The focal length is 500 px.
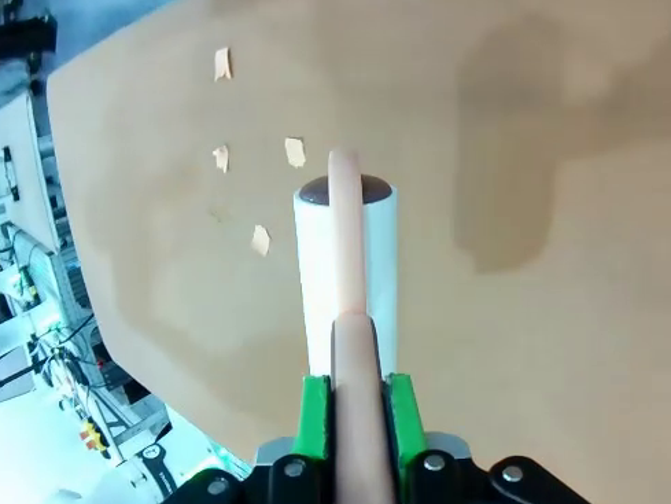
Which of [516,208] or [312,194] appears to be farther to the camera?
[516,208]

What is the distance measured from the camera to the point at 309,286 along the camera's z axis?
0.191 metres

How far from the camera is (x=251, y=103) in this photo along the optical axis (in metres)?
0.402

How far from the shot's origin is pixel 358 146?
0.336 meters

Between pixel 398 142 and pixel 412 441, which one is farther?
pixel 398 142

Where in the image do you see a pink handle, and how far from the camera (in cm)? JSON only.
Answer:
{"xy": [345, 256], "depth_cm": 16.7}

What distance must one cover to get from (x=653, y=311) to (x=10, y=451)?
3.545 m

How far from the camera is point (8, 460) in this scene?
2.576 meters

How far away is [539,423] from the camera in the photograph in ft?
0.961

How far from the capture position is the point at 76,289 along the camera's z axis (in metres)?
1.748

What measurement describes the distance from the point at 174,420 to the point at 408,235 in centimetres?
84.5

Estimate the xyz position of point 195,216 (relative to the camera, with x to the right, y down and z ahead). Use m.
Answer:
(-0.150, -0.040, 0.522)

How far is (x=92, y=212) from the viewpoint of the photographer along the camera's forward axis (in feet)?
2.528

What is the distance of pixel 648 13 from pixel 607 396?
0.212 metres

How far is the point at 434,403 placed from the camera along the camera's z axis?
35.6cm

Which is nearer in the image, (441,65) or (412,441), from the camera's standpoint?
(412,441)

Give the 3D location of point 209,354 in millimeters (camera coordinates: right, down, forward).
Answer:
(-160, 128, 607)

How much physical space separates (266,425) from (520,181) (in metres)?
0.427
